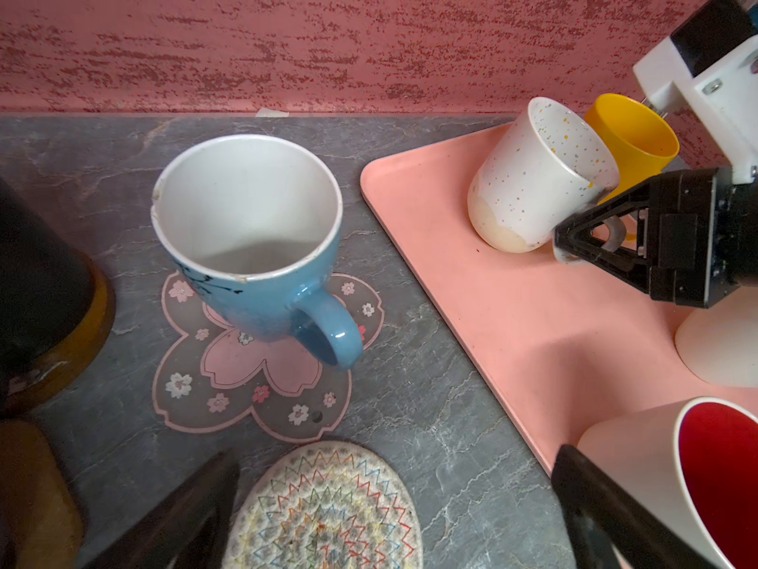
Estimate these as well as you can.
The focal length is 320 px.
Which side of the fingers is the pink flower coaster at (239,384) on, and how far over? left by 9.8 centimetres
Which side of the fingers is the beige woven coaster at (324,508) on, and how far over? left by 3.9 centimetres
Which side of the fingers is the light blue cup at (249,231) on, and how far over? left by 8.9 centimetres
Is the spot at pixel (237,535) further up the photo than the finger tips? no
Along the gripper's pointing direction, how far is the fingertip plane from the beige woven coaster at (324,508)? 4.7 centimetres
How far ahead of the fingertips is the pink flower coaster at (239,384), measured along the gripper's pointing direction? 9.6 centimetres
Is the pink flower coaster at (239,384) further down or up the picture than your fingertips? up
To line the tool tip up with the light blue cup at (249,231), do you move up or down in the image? up
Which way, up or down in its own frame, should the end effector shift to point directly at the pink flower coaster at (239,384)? down
